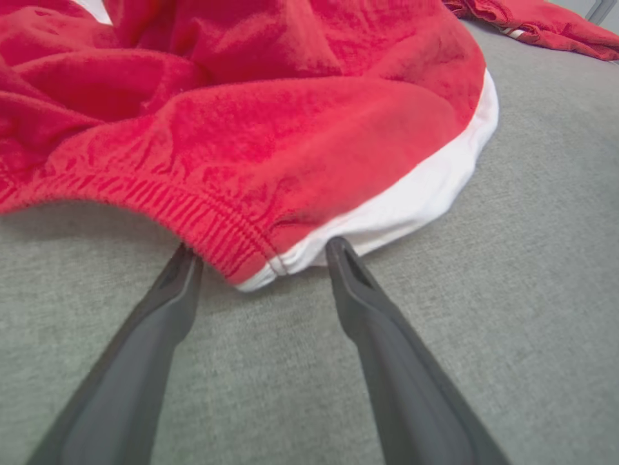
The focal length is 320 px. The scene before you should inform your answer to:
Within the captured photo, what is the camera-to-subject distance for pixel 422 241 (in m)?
0.153

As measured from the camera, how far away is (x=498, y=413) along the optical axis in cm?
12.0

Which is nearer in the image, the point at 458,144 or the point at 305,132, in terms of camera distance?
the point at 305,132

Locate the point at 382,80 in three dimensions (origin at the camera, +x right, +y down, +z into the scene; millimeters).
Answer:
(35, -72, 152)

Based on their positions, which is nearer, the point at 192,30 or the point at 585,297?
the point at 192,30

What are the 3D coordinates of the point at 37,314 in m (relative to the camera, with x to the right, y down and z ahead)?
(-0.091, 0.028, 0.095)

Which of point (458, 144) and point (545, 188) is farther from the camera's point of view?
point (545, 188)

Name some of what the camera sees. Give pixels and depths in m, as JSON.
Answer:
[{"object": "garment", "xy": [249, 129], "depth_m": 0.124}]

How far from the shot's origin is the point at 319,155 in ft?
0.390

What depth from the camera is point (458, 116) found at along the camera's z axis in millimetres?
183

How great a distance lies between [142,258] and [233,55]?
3.70 inches

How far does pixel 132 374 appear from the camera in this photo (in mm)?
58

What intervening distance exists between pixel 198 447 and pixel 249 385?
2.2 centimetres

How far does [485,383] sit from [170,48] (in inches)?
7.58

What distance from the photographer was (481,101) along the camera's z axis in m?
0.199

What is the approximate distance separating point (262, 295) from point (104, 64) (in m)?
0.116

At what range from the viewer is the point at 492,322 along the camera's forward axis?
0.139 meters

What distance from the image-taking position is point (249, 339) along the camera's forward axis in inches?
4.32
